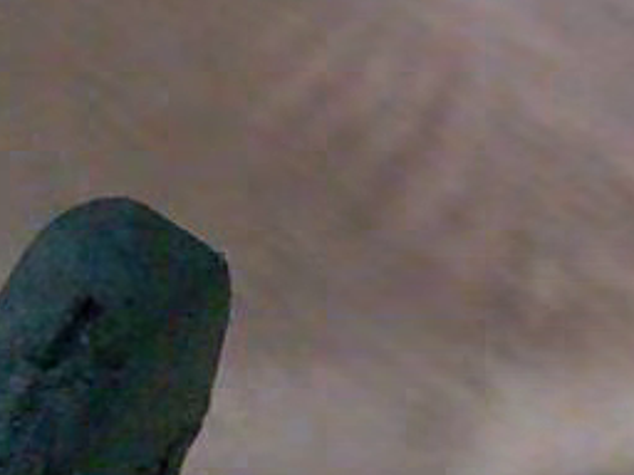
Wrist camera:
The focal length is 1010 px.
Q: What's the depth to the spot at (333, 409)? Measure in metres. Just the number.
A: 0.349
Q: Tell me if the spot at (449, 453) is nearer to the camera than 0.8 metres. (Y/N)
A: Y
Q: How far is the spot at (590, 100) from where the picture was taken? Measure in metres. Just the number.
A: 0.435
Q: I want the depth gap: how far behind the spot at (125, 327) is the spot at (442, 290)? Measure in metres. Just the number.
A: 0.291
